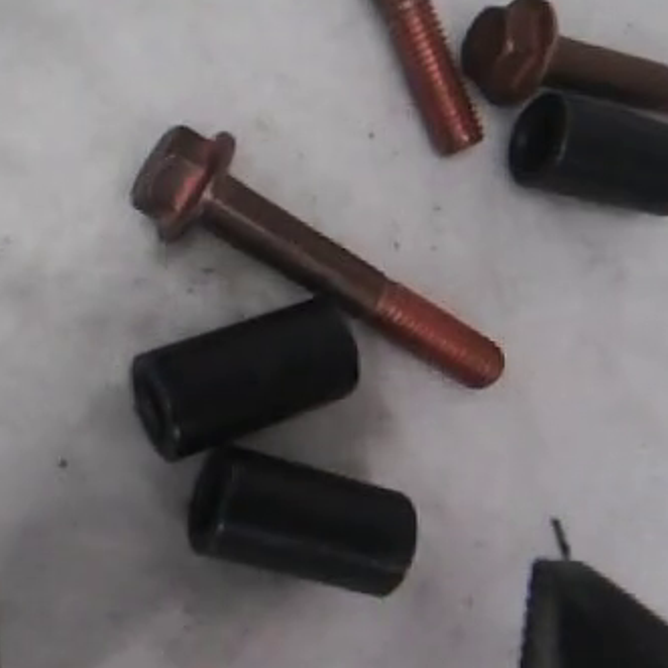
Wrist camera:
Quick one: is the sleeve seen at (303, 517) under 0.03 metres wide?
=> yes
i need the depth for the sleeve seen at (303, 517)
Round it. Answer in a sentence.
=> The sleeve seen at (303, 517) lies at roughly 15 centimetres from the camera.
